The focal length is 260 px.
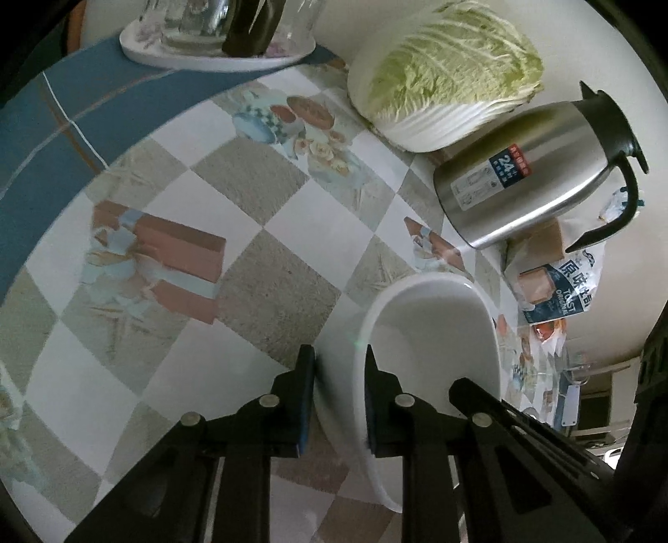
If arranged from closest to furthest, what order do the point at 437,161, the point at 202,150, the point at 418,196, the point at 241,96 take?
the point at 202,150
the point at 241,96
the point at 418,196
the point at 437,161

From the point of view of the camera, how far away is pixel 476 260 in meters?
0.28

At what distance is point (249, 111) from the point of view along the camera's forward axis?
17.0 cm

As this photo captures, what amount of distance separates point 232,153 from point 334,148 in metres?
0.09

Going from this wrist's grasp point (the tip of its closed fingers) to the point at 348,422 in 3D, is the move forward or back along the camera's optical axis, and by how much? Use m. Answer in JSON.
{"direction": "back", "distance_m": 0.054}

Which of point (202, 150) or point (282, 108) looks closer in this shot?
point (202, 150)

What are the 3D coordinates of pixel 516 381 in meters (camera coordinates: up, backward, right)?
(-0.134, -0.277, 0.261)

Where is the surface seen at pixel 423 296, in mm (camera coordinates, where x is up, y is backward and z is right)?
(-5, -130, 48)

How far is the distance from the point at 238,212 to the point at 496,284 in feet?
1.05

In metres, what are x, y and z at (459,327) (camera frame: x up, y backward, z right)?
(-0.024, -0.136, 0.074)

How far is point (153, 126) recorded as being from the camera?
126 mm

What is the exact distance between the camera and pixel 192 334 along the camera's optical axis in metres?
0.12

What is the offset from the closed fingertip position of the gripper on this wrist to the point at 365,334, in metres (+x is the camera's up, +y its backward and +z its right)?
(0.019, 0.048, 0.011)

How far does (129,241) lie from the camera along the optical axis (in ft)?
0.36

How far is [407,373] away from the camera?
0.16m

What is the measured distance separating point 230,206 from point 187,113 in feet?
0.32

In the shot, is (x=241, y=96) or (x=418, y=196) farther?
(x=418, y=196)

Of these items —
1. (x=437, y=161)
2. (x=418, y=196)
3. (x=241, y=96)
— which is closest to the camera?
(x=241, y=96)

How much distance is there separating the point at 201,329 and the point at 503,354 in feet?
1.08

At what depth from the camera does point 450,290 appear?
124 millimetres

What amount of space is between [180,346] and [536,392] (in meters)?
0.51

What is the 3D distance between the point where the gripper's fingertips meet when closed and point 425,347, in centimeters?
6.6

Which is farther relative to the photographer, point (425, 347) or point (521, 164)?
point (521, 164)

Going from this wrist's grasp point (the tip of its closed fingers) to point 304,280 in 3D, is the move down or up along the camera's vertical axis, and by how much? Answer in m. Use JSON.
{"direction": "up", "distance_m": 0.039}

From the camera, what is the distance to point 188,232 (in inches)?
5.07

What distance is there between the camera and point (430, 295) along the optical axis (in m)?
0.13

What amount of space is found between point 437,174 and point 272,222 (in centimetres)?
23.3
